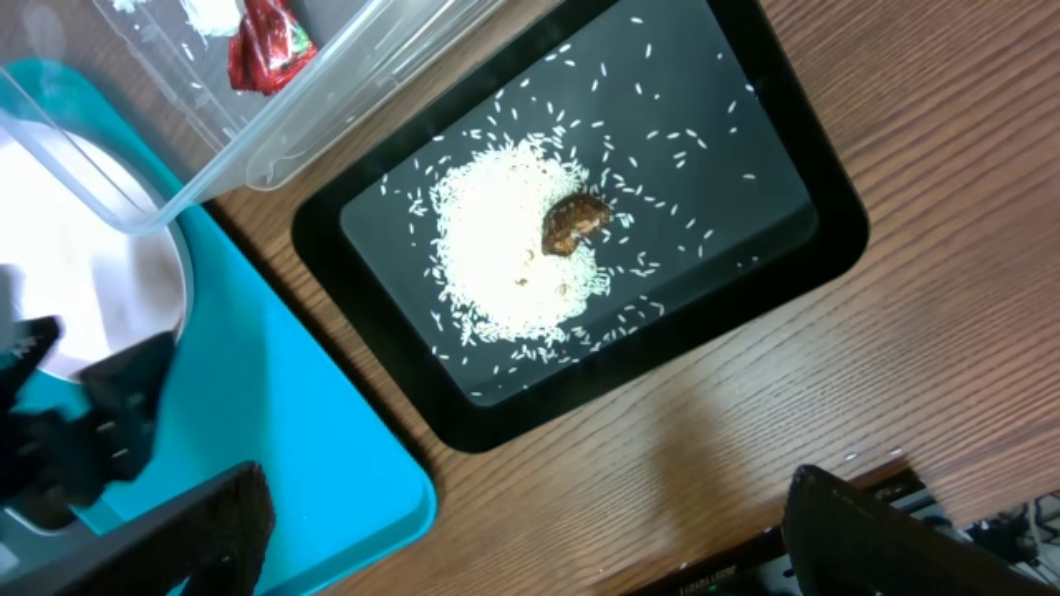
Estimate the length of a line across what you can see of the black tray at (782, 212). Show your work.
Physical size ≈ 28.2 cm
Edge pixels: (350, 319), (798, 89)
Size in pixels = sqrt((798 - 350)^2 + (319 - 89)^2) = 504 px
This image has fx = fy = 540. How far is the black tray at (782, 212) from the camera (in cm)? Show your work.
Depth = focal length * physical size / size in pixels = 540 * 28.2 / 504 = 30.2 cm
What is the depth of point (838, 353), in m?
0.324
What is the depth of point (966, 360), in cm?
31.4
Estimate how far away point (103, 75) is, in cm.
33.3
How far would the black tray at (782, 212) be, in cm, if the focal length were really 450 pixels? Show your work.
Depth = focal length * physical size / size in pixels = 450 * 28.2 / 504 = 25.2 cm
